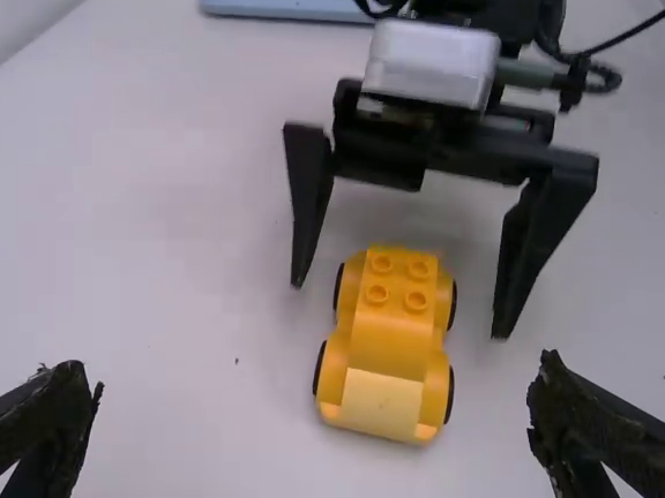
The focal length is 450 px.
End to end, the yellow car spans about 3.3 inches.
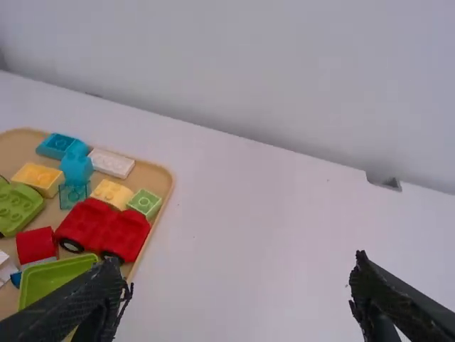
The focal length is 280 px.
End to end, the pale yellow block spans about 1.8 inches.
